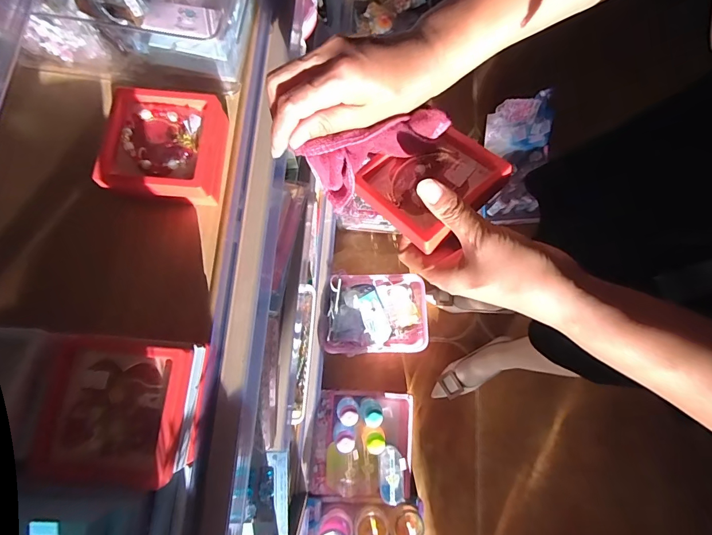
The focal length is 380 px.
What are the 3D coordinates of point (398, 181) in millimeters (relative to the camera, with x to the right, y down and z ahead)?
(35, -71, 315)

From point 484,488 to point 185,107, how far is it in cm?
107.5

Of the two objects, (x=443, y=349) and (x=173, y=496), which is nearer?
(x=173, y=496)

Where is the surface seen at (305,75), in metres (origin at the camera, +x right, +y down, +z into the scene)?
(-0.035, -0.134, 0.266)

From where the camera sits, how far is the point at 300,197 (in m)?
0.623

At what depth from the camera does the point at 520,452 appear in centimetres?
100.9

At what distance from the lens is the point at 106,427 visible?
0.262 m

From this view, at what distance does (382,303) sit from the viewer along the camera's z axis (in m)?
1.010

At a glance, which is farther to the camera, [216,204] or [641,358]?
[216,204]

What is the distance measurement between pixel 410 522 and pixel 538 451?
1.279 ft

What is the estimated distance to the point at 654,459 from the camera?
3.145 ft

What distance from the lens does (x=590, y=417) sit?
1.003 metres

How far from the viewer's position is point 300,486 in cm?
84.6

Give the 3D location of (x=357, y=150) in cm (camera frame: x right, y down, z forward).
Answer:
(0.1, -9.2, 30.1)

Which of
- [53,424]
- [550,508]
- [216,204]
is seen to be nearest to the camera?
[53,424]

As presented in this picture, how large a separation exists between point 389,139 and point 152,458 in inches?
11.03

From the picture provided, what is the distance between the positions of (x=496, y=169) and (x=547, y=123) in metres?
0.896

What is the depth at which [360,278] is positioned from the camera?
1031 mm

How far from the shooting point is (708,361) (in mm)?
218

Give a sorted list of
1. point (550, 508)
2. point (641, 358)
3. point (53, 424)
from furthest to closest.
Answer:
point (550, 508), point (53, 424), point (641, 358)

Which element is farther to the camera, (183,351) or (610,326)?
(183,351)

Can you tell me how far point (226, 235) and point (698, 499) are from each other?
1.257 meters

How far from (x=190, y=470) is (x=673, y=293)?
482mm
